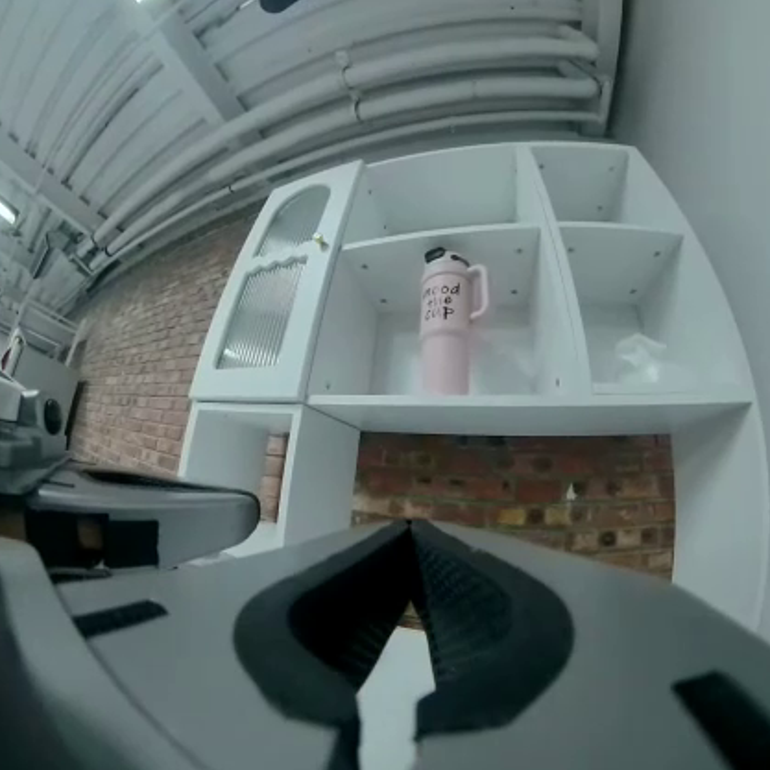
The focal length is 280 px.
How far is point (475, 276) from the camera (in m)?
0.441
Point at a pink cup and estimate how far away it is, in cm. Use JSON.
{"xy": [445, 322], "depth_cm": 40.6}
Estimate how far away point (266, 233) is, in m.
0.600
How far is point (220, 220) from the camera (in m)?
1.375
